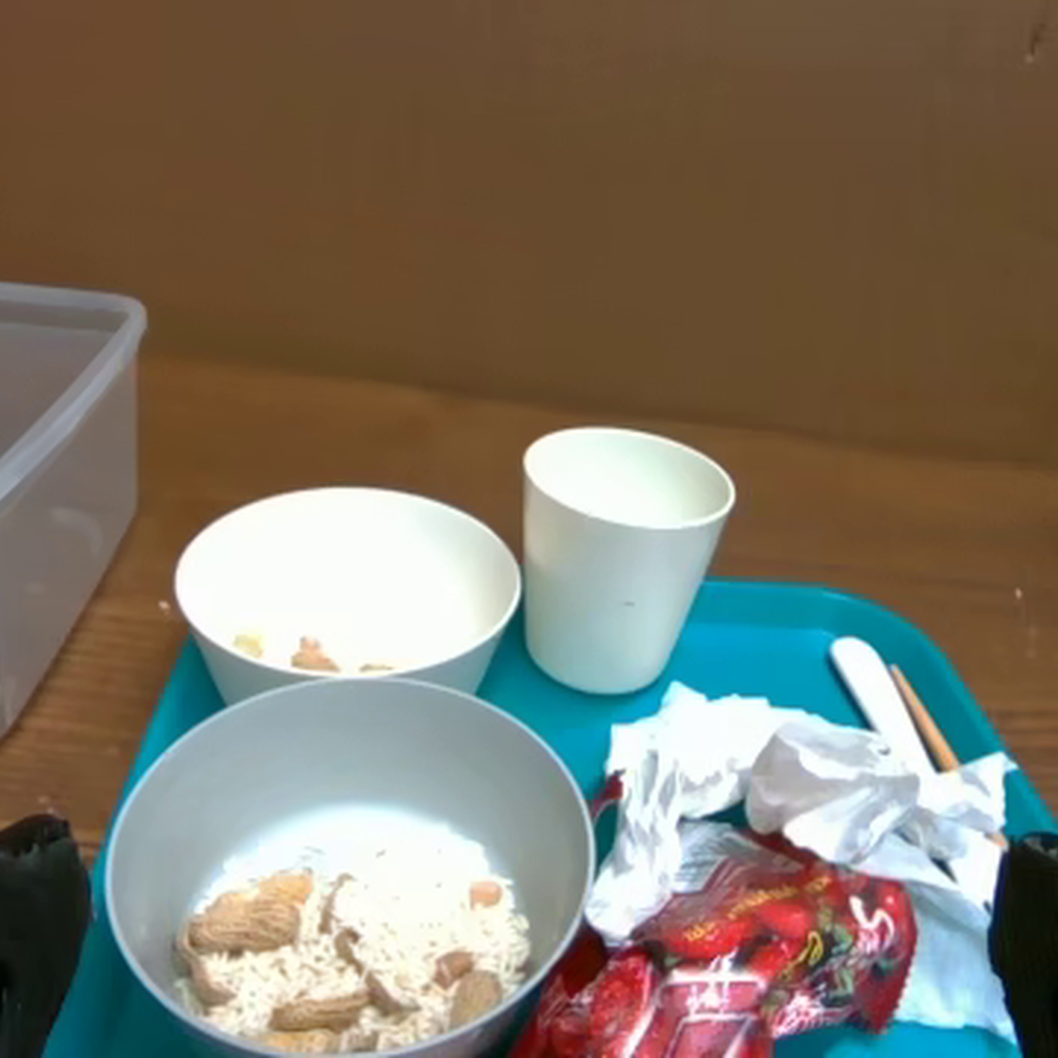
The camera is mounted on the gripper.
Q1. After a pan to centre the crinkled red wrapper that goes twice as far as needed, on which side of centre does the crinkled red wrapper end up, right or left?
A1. Left.

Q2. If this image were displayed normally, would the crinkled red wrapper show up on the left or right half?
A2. Right.

